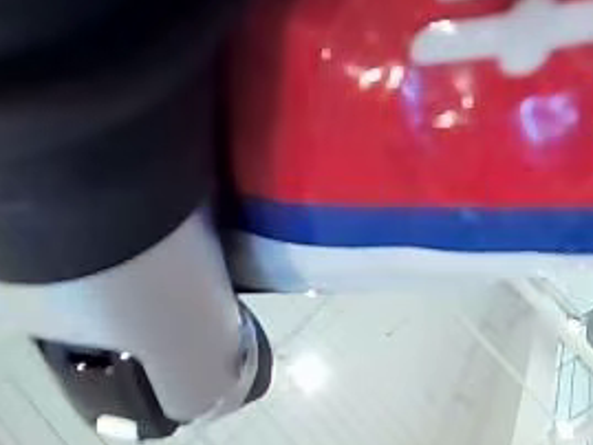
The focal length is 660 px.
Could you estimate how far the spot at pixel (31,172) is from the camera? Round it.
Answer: About 8 centimeters.
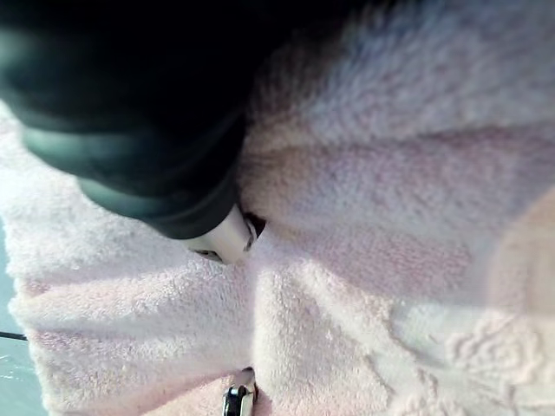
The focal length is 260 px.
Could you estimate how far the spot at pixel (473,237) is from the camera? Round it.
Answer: About 10 centimeters.
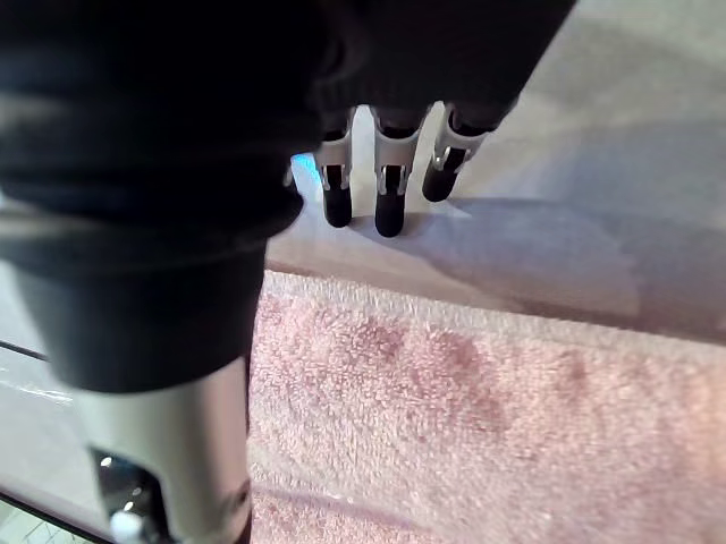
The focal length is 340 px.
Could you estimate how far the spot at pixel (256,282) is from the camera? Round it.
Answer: About 7 centimeters.
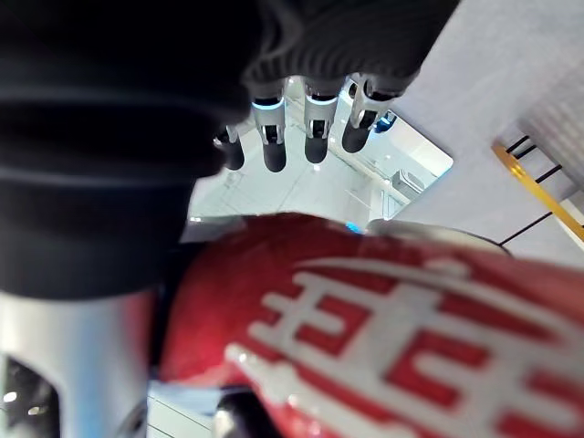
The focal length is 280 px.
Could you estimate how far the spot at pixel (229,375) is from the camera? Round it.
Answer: About 7 centimeters.
